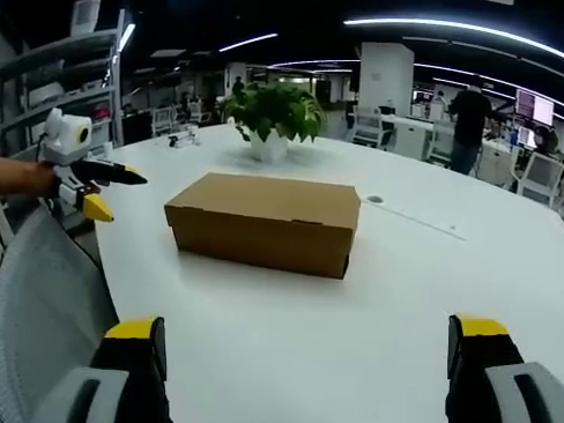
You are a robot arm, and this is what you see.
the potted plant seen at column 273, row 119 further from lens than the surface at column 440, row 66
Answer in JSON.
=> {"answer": false}
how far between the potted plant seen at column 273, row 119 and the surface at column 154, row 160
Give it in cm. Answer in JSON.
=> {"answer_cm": 61.3}
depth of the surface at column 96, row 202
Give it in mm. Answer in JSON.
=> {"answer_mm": 244}
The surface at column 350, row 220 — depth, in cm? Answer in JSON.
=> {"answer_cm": 32.0}
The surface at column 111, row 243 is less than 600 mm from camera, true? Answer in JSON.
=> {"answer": true}
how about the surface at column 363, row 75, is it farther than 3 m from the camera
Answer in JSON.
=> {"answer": true}
